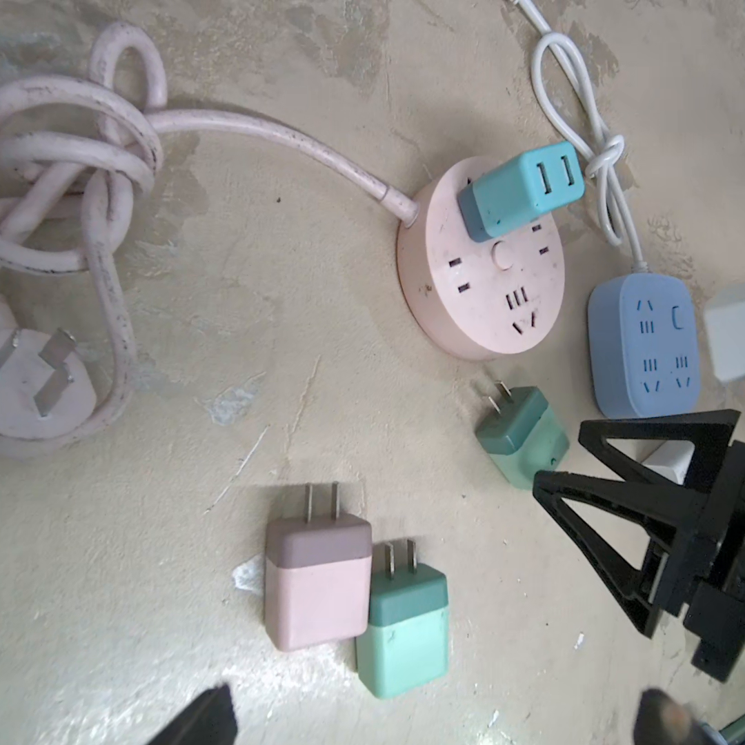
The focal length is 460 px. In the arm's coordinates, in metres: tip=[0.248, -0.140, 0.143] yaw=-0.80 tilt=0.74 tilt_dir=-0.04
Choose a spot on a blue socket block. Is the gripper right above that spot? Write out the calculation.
Blue socket block: pixel (645, 343)
Going straight down, the gripper lands at: (277, 540)
Error right in the image ≈ 0.249 m
Error up in the image ≈ 0.091 m
Image right, in the arm's axes = (cos(yaw), sin(yaw)) = (cos(-0.80), sin(-0.80)) = (0.697, -0.717)
Image up, in the arm's axes = (-sin(yaw), cos(yaw)) = (0.717, 0.697)
Move = error right × image right + error up × image up = 0.249 × (0.697, -0.717) + 0.091 × (0.717, 0.697) = (0.239, -0.115) m
Target = tip + move = (0.248, -0.140) + (0.239, -0.115) = (0.487, -0.255) m
Distance to move = √(0.239² + (-0.115)²) = 0.265 m
Lined up (within 0.02 m)? 0.265 ≥ 0.02, so no
